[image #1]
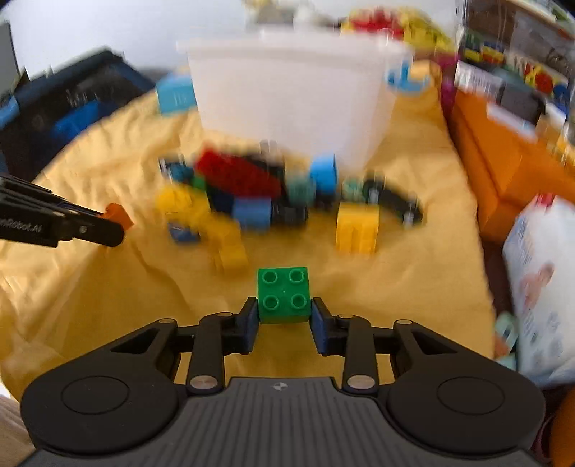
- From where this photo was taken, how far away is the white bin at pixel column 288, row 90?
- Approximately 9.4 in.
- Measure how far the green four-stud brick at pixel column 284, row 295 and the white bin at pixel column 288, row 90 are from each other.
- Estimated: 8.2 in.
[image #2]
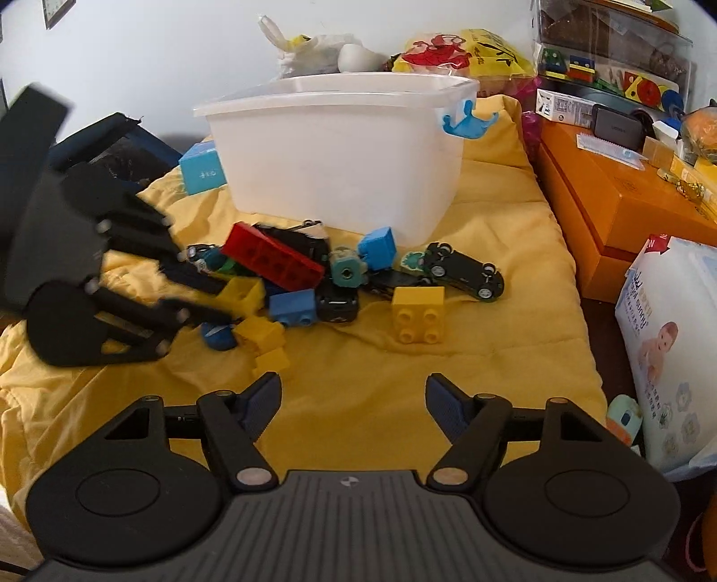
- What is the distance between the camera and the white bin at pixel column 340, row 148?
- About 9.9 in from the camera.
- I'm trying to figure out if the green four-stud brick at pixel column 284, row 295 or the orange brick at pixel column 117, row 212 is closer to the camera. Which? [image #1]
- Pretty sure it's the green four-stud brick.
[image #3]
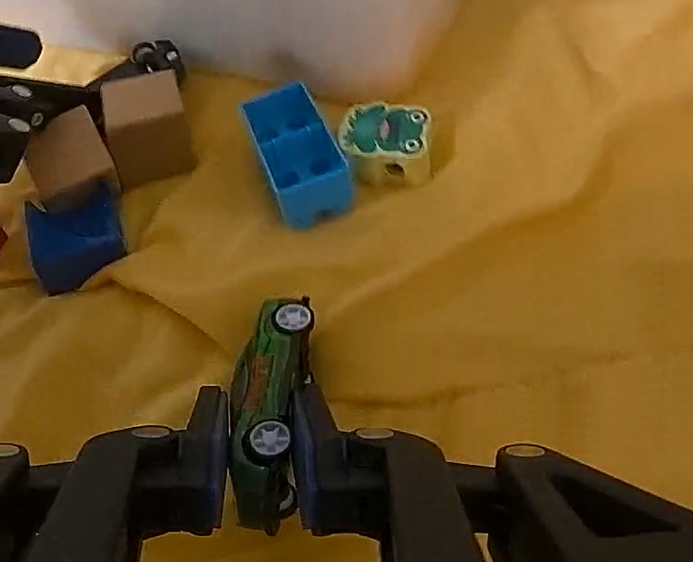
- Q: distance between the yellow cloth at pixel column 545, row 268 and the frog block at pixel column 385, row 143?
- It's about 2.6 in.
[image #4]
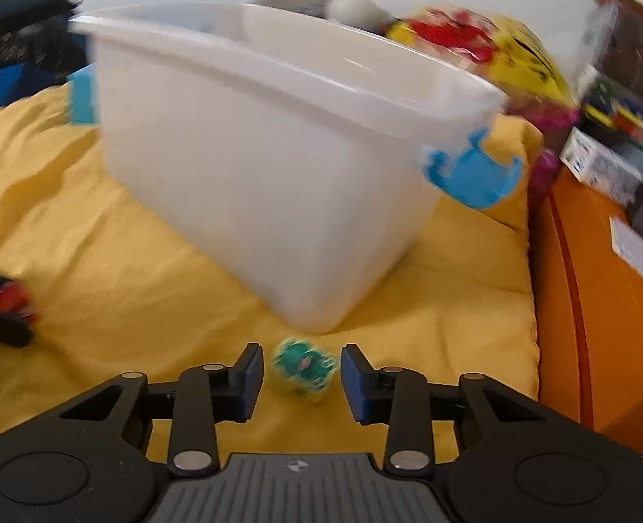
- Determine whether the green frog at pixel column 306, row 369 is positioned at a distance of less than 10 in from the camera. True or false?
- True.
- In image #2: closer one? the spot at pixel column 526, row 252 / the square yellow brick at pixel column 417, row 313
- I'd say the square yellow brick at pixel column 417, row 313.
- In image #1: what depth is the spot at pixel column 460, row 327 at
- Somewhere near 6.0 in.
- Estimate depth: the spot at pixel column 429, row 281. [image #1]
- Close to 7.2 in.
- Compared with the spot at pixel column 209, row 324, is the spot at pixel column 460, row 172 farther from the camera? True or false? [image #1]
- True.
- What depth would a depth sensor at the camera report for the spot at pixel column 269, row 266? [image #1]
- The camera is 7.8 in from the spot at pixel column 269, row 266.
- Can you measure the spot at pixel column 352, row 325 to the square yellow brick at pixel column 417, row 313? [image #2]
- Roughly 1.9 in.
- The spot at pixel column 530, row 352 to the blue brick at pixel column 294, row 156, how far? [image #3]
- Roughly 3.8 in in a straight line.
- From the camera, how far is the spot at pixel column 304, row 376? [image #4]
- That's 6.6 in.
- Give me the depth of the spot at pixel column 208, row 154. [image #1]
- Roughly 8.1 in.
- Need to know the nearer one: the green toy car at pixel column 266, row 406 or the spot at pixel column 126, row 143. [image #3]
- The green toy car at pixel column 266, row 406, I think.
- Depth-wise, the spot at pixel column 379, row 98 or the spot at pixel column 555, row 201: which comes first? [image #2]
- The spot at pixel column 379, row 98 is in front.
